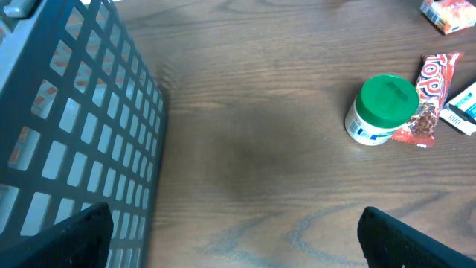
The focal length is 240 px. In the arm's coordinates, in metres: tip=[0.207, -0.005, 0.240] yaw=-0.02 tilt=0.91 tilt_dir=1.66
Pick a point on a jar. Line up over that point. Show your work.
Jar: at (384, 107)
Where the gripper would land: (264, 241)
Error right in the image: about 0.151 m
Error up in the image: about 0.144 m
Image right, in the arm's axes = (cos(yaw), sin(yaw)) = (cos(-0.02), sin(-0.02)) = (1.000, -0.020)
Image up, in the arm's axes = (-sin(yaw), cos(yaw)) = (0.020, 1.000)
Move = error right * image right + error up * image up = 0.151 * (1.000, -0.020) + 0.144 * (0.020, 1.000) = (0.154, 0.141) m
Target = tip + move = (0.207, -0.005) + (0.154, 0.141) = (0.361, 0.136) m
Length of the move = sqrt(0.154^2 + 0.141^2) = 0.209 m
Lined up to begin with (within 0.02 m)? 0.209 >= 0.02, so no
